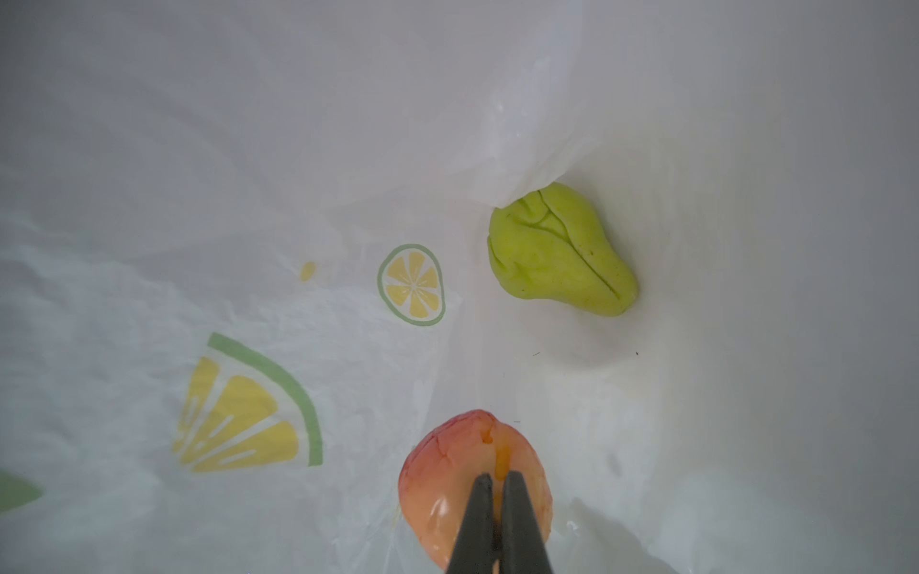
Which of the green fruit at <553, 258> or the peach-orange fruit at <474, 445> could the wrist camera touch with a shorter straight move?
the peach-orange fruit
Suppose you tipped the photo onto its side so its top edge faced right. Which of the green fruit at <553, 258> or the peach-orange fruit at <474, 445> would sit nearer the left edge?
the peach-orange fruit
